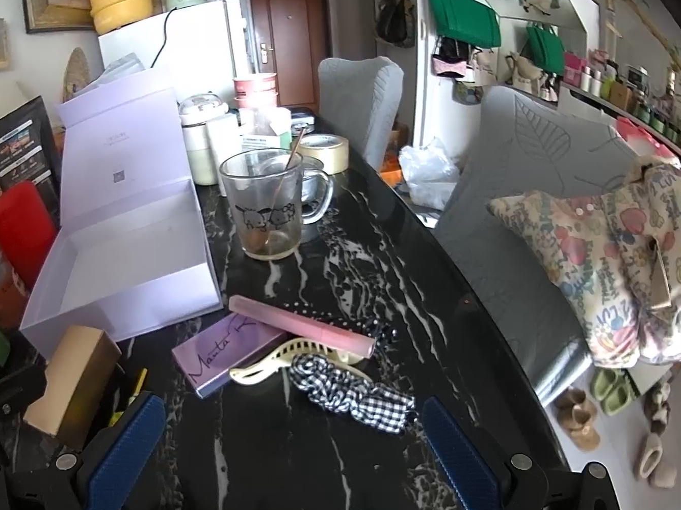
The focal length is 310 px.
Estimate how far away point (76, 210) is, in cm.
38.1
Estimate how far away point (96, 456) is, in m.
0.065
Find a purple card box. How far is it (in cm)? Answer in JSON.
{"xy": [208, 357], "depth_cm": 25.0}
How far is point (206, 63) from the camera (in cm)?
81.3
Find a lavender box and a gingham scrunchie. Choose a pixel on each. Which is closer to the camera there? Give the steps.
Lavender box: at (129, 265), depth ~ 37.2 cm
Gingham scrunchie: at (330, 387), depth ~ 21.3 cm
Compare the depths: 21.3 < 37.2
Answer: gingham scrunchie
